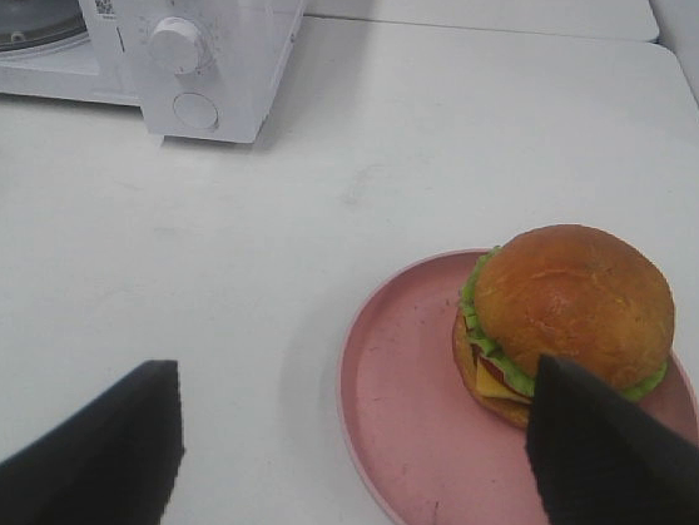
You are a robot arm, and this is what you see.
Input: Point (x=439, y=385) is further than point (x=583, y=519) by how much? Answer in cm. Format: JSON
Output: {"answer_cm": 29.5}
Input: The round pink plate at (x=405, y=394) is further than the burger at (x=568, y=311) by how much? Answer in cm. Format: JSON
Output: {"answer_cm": 7.4}
Input: Point (x=430, y=99) is further than point (x=256, y=374) by how much? Answer in cm. Format: JSON
Output: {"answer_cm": 19.4}
Input: Point (x=426, y=337) is further than point (x=543, y=259) by how much? Answer in cm. Format: JSON
Output: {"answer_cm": 8.5}
Input: i need the depth for point (x=289, y=440)
Answer in cm. Format: JSON
Output: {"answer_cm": 37.7}
